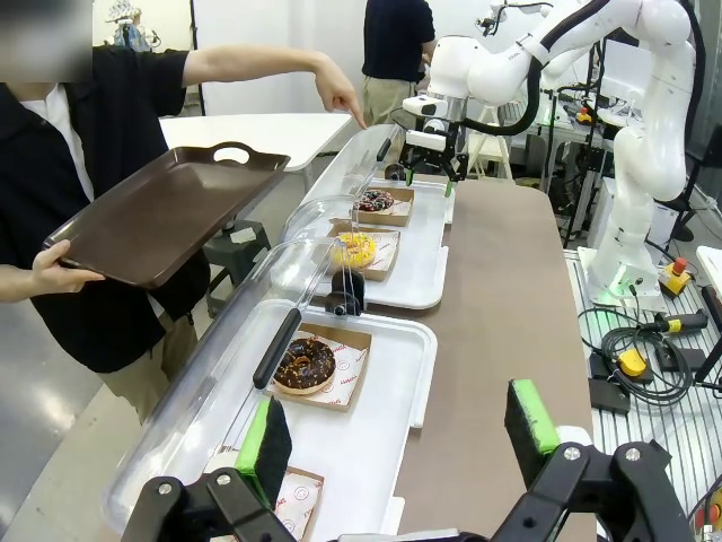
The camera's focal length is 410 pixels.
Depth of pixel x=51, y=392 from the viewer? Measure in cm. A rough figure will do. Answer in JSON. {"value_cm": 155}
What's the depth to pixel x=35, y=404? Measure in cm. A rough figure will do. Answer in JSON. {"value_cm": 148}
closest to cam between pixel x=604, y=270 and pixel x=261, y=122? Answer in JSON. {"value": "pixel x=604, y=270"}
Looking at this photo, what's the depth of pixel x=666, y=41? Measure in cm. A rough figure will do. Answer in JSON. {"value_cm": 49}
Let me know the depth of pixel x=105, y=145. Measure in cm. A rough figure will do. Answer in JSON. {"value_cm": 54}
How far into the scene is pixel x=524, y=285, counting from the camera? Measure in cm. A rough figure will do. Answer in JSON. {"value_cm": 72}
